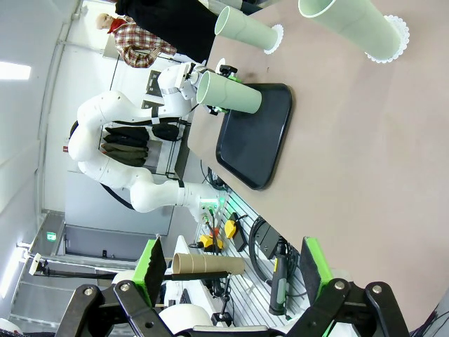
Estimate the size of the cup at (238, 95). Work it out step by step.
Physical size ≈ 17.1 cm
Edge pixels: (199, 86), (261, 101)
Size in pixels = √((261 − 199)² + (101 − 86)²) = 64 px
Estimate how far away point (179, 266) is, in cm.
77.8
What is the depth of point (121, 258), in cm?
471.9
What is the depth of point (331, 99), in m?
0.433
